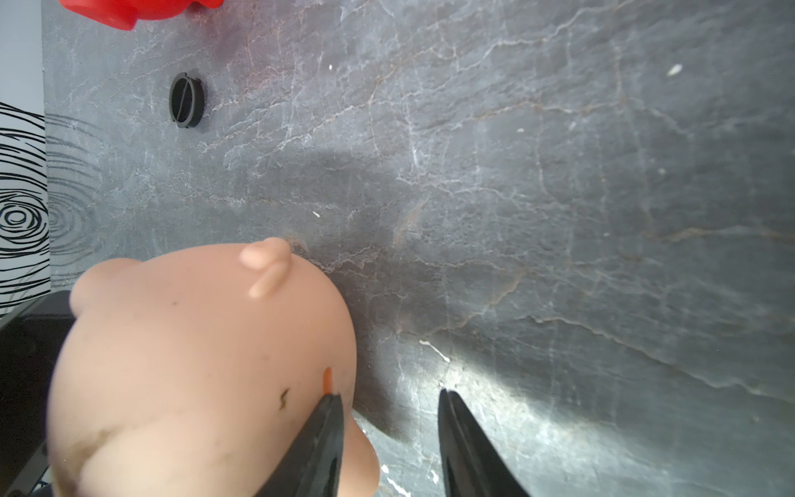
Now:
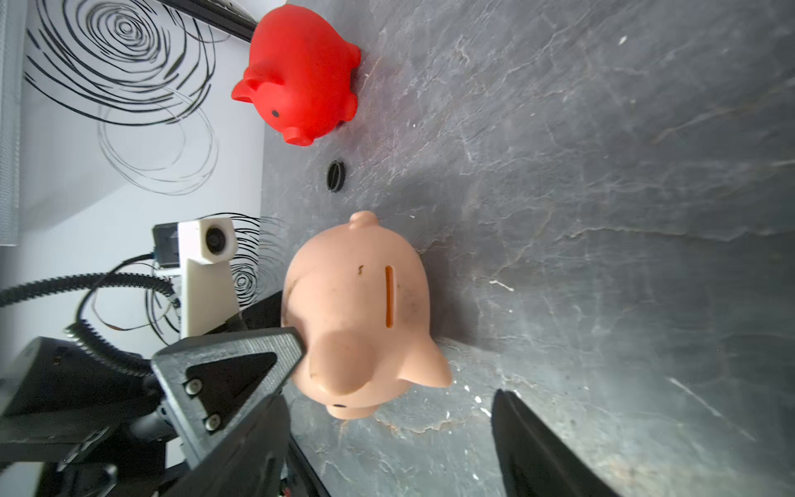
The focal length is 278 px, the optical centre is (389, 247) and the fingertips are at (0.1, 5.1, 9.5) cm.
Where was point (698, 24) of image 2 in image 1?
[780, 94]
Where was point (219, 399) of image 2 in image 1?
out of view
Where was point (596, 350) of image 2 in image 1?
[536, 456]
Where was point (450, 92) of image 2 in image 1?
[398, 36]
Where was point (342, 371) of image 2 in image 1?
out of view
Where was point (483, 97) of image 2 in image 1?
[449, 68]
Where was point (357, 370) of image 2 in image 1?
out of view
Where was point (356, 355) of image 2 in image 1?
out of view
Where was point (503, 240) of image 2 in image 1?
[446, 294]
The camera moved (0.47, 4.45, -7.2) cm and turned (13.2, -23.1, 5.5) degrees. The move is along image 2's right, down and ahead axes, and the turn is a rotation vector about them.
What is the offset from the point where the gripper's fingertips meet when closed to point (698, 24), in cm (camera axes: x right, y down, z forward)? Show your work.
In image 1: (780, 94)
Lens distortion: small
Corrected for the turn = (780, 94) rotated by (-13.2, 23.1, -5.5) degrees = (1320, -47)
Parallax in x = 1320 - 698 = 622 px
Pixels from centre = 1320 - 389 = 931 px
Depth = (focal length · move right - pixels from centre · move ahead) / parallax = (278 · 0.47 - 931 · (-7.2)) / 622 = (130.66 - (-6703.2)) / 622 = 6833.86 / 622 = 11.0 cm
Right of the camera ≈ 12.3 cm
Down from the camera ≈ -8.2 cm
From the fingertips = (right, down, depth) - fingertips = (12.3, -8.2, 11.0) - (0.1, 5.1, 9.5) = (12.2, -13.3, 1.5) cm
Between the fingers? no
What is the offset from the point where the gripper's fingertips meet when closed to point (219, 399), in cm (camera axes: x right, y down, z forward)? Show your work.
In image 1: out of view, so can't triangulate
Depth ≈ 15.8 cm
Right of the camera ≈ -9.7 cm
Down from the camera ≈ 8.0 cm
From the fingertips = (right, down, depth) - fingertips = (-9.7, 8.0, 15.8) - (0.1, 5.1, 9.5) = (-9.8, 2.9, 6.3) cm
Between the fingers? no
